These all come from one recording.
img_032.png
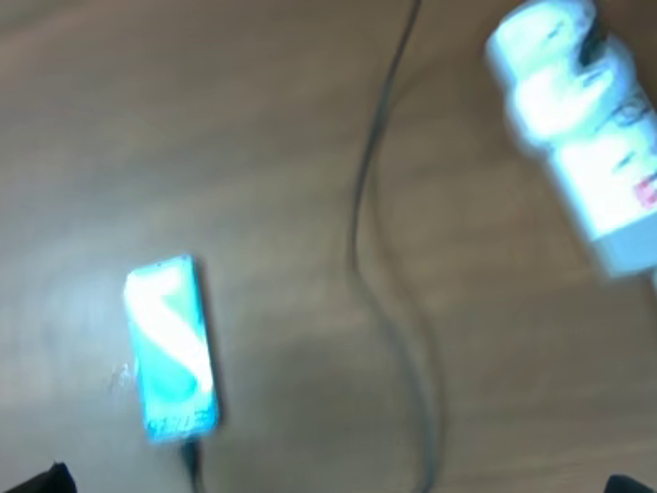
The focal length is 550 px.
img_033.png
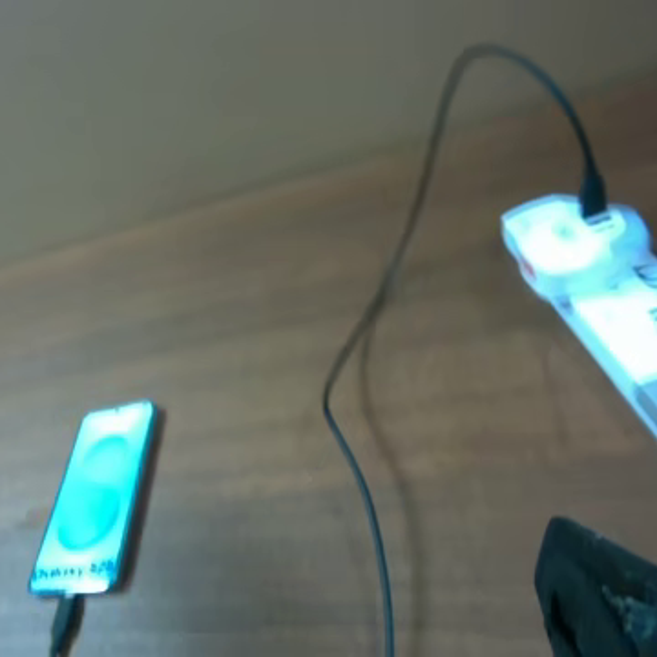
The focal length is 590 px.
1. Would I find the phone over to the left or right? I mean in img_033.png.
left
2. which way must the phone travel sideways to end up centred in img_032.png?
right
